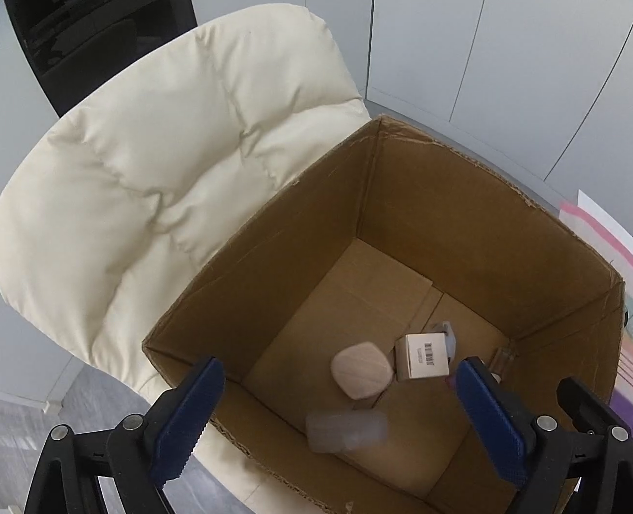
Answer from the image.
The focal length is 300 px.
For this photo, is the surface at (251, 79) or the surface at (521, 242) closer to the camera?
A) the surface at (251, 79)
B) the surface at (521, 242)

B) the surface at (521, 242)

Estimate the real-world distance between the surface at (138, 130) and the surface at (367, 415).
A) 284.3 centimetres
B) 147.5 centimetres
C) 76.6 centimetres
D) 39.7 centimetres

D) 39.7 centimetres

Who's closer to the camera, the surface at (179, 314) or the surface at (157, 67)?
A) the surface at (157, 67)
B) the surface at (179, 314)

B) the surface at (179, 314)

